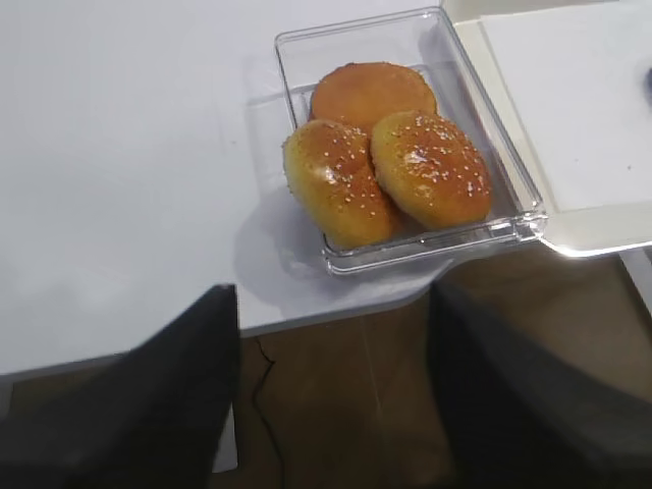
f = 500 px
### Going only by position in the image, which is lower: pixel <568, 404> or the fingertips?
pixel <568, 404>

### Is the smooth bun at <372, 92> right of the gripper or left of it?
right

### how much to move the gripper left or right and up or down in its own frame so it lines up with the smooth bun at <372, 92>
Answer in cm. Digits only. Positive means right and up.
3.5, 2.5

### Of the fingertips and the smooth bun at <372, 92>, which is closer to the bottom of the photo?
the fingertips

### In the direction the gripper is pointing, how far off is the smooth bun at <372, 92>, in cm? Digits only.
27.2

